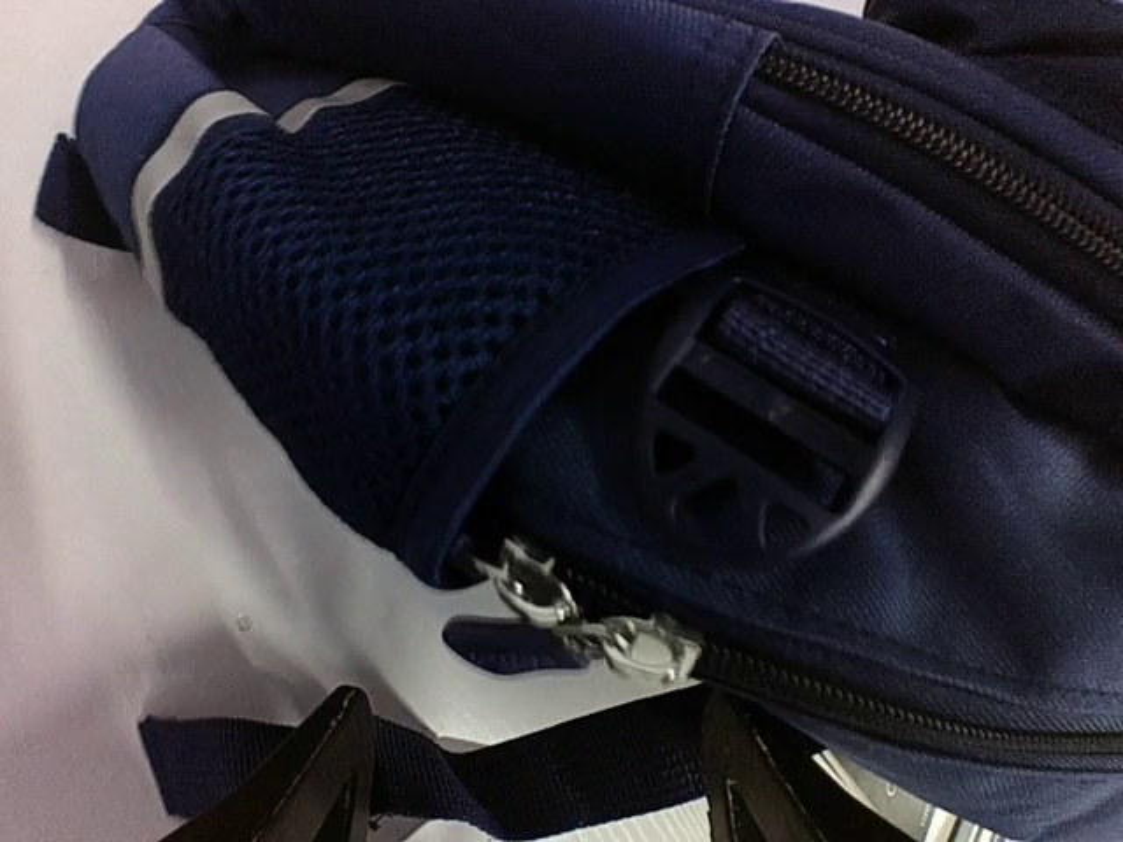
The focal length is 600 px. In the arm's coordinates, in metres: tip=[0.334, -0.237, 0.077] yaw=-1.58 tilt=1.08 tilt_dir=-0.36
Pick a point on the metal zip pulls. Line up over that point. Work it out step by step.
Metal zip pulls: pixel (543, 600)
Going straight down, the gripper lands at: (402, 712)
Offset right in the picture ≈ -0.015 m (measured parallel to the ground, though from here the point appears right of the landing spot)
Offset up in the picture ≈ 0.015 m
Picture right, in the arm's axes = (cos(yaw), sin(yaw)) = (cos(-1.58), sin(-1.58)) = (-0.009, -1.000)
Picture up, in the arm's axes = (-sin(yaw), cos(yaw)) = (1.000, -0.009)
Move = offset right × picture right + offset up × picture up = -0.015 × (-0.009, -1.000) + 0.015 × (1.000, -0.009) = (0.015, 0.015) m
New position = tip + move = (0.334, -0.237) + (0.015, 0.015) = (0.349, -0.222) m
Length of the move = √(0.015² + 0.015²) = 0.021 m
Already lined up (within 0.02 m)? 0.021 ≥ 0.02, so no
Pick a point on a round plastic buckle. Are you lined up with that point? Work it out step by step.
Round plastic buckle: pixel (772, 439)
Going straight down, the gripper lands at: (402, 712)
Offset right in the picture ≈ 0.000 m
Offset up in the picture ≈ 0.030 m
Picture right, in the arm's axes = (cos(yaw), sin(yaw)) = (cos(-1.58), sin(-1.58)) = (-0.009, -1.000)
Picture up, in the arm's axes = (-sin(yaw), cos(yaw)) = (1.000, -0.009)
Move = offset right × picture right + offset up × picture up = 0.000 × (-0.009, -1.000) + 0.030 × (1.000, -0.009) = (0.030, 0.000) m
New position = tip + move = (0.334, -0.237) + (0.030, 0.000) = (0.364, -0.237) m
Length of the move = √(0.030² + 0.000²) = 0.030 m
Lined up (within 0.02 m)? 0.030 ≥ 0.02, so no
